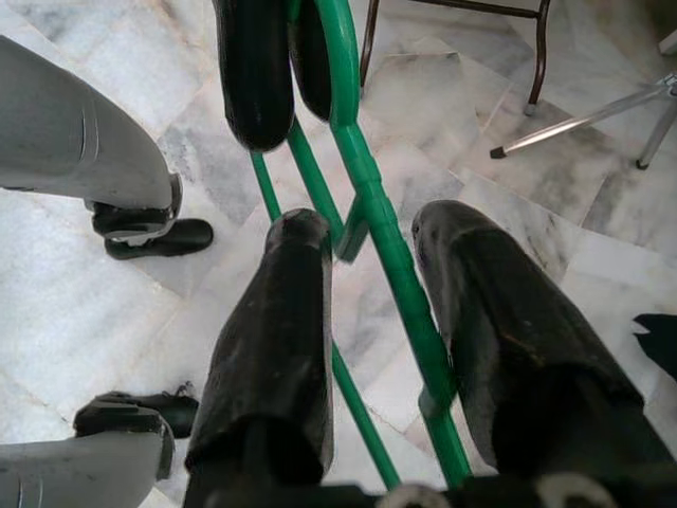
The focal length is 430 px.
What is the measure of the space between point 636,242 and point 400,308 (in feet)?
4.068

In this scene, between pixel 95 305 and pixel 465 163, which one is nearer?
pixel 95 305

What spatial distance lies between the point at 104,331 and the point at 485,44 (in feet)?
3.676

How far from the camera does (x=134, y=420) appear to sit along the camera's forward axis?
0.400m

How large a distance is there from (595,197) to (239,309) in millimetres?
1224

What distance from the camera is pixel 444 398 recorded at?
77mm

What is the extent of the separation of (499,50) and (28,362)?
4.158 feet

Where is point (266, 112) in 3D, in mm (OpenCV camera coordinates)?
(-21, -39, 122)

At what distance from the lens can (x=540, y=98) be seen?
3.687ft

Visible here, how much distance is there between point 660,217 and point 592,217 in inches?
8.50

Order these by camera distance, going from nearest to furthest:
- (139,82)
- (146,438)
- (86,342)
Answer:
(146,438) → (86,342) → (139,82)

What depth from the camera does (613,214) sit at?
3.554 feet

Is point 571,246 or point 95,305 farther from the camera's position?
point 571,246

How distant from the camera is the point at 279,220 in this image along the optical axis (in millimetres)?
93

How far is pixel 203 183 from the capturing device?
2.828ft

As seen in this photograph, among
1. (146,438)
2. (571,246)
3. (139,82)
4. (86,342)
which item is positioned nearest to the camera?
(146,438)

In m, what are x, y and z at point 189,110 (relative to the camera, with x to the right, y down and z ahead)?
(-0.315, -0.292, 0.899)

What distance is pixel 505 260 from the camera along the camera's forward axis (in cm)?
6.7

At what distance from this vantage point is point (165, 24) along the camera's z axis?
0.940 m

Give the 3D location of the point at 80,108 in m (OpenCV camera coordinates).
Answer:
(-0.168, -0.091, 0.276)

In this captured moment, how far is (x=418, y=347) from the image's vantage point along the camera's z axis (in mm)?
81

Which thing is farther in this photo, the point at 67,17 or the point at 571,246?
the point at 571,246

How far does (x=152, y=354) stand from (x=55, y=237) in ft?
0.920
